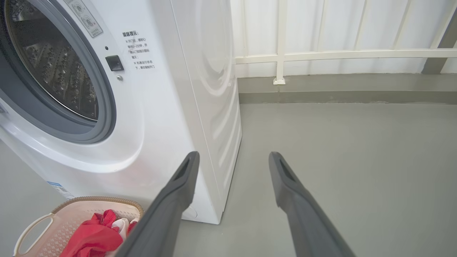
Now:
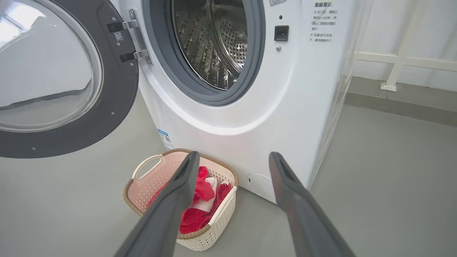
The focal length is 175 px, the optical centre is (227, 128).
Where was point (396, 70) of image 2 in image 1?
[280, 66]
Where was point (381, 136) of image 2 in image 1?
[280, 124]
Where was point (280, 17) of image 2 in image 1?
[106, 48]
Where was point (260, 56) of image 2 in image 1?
[108, 87]
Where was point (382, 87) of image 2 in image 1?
[274, 82]
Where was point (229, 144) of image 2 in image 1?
[122, 179]
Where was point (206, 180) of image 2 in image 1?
[114, 224]
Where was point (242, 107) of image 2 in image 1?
[119, 139]
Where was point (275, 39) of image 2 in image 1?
[112, 69]
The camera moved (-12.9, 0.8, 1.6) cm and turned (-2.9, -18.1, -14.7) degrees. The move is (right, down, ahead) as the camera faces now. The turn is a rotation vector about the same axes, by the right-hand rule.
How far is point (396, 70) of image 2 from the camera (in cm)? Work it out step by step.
In image 1: (280, 66)
Lens distortion: too large to triangulate
Estimated depth ≈ 74.2 cm
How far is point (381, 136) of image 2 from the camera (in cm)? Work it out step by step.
In image 1: (280, 124)
Lens distortion: too large to triangulate
Estimated depth ≈ 66.7 cm
